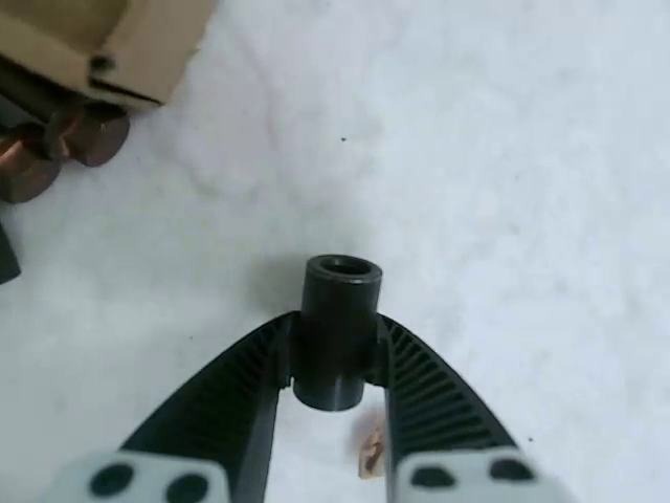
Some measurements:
Prompt: Range to the box seen at (136, 42) in mm?
Response: The box seen at (136, 42) sits about 76 millimeters away.

Prompt: How far into the scene is the point at (487, 346), counting from the camera in mm?
Response: About 137 millimeters from the camera.

Prompt: At what distance from the camera does the upright black sleeve seen at (341, 288) appear in mm?
Response: The depth is 102 millimeters.

Prompt: Say how far the upright black sleeve seen at (341, 288) is from the box seen at (136, 42). (in mm)
Response: About 59 millimeters apart.

Prompt: Along the viewing direction, how far away is the point at (560, 151) in mm?
Response: It's about 125 millimeters away.

Prompt: Find the distance between the point at (227, 247) and the point at (15, 135). (in mm)
Response: I'd say 51 millimeters.

Prompt: Tell me the distance between the camera and the point at (74, 363). (in mm)
Response: 126 millimeters, roughly.

